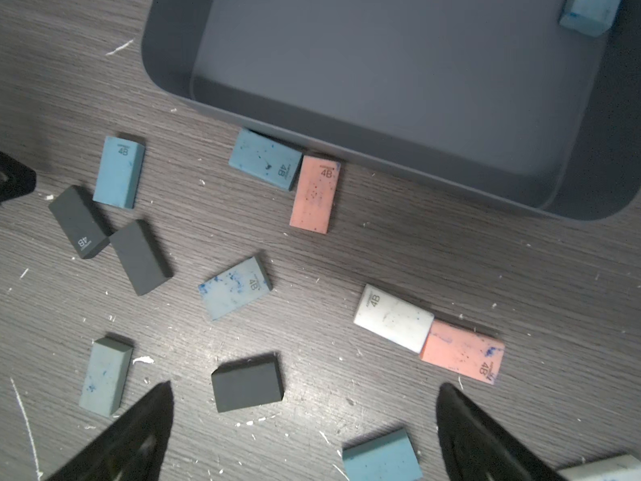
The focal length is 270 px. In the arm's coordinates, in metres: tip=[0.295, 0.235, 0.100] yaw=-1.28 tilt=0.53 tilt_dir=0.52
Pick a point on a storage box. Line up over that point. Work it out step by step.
Storage box: at (170, 51)
Spot straight below the gripper: (330, 328)
Error right in the image ≈ -0.098 m
Error up in the image ≈ 0.163 m
Image right, in the arm's axes = (cos(yaw), sin(yaw)) = (cos(-1.28), sin(-1.28)) = (0.287, -0.958)
Image up, in the arm's axes = (-sin(yaw), cos(yaw)) = (0.958, 0.287)
Move = error right × image right + error up × image up = -0.098 × (0.287, -0.958) + 0.163 × (0.958, 0.287) = (0.128, 0.141) m
Goal = tip + move = (0.295, 0.235) + (0.128, 0.141) = (0.423, 0.376) m
Length of the move = √(0.128² + 0.141²) = 0.190 m
Lined up to begin with (within 0.02 m)? 0.190 ≥ 0.02, so no
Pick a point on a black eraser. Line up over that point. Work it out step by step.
Black eraser: at (247, 388)
Spot straight below the gripper: (330, 328)
Error right in the image ≈ -0.054 m
Error up in the image ≈ -0.036 m
Image right, in the arm's axes = (cos(yaw), sin(yaw)) = (cos(-1.28), sin(-1.28)) = (0.287, -0.958)
Image up, in the arm's axes = (-sin(yaw), cos(yaw)) = (0.958, 0.287)
Move = error right × image right + error up × image up = -0.054 × (0.287, -0.958) + (-0.036) × (0.958, 0.287) = (-0.050, 0.041) m
Goal = tip + move = (0.295, 0.235) + (-0.050, 0.041) = (0.245, 0.276) m
Length of the move = √((-0.050)² + 0.041²) = 0.065 m
Lined up to begin with (within 0.02 m)? 0.065 ≥ 0.02, so no
